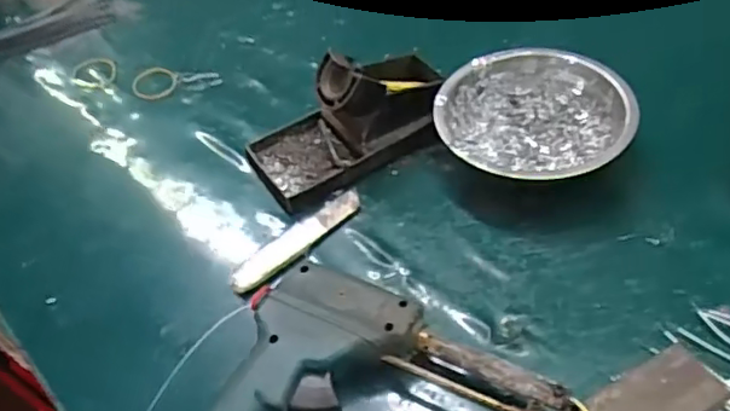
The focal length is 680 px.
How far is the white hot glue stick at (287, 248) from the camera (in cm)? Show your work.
Edge pixels: (232, 288), (358, 195)
Actual span ~ 10.0 cm
Span in the image = sqrt((358 - 232)**2 + (288 - 195)**2) = 157 px
Distance = focal length * actual span / span in the image = 680 * 10.0 / 157 = 43.3 cm
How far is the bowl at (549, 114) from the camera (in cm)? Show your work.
Edge pixels: (433, 114), (640, 114)
Actual span ~ 14.2 cm
Span in the image = 640 - 433 = 207 px
Distance = focal length * actual span / span in the image = 680 * 14.2 / 207 = 46.6 cm
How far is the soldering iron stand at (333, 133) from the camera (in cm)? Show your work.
Edge pixels: (253, 170), (438, 73)
Actual span ~ 14.7 cm
Span in the image = sqrt((438 - 253)**2 + (170 - 73)**2) = 209 px
Distance = focal length * actual span / span in the image = 680 * 14.7 / 209 = 47.8 cm
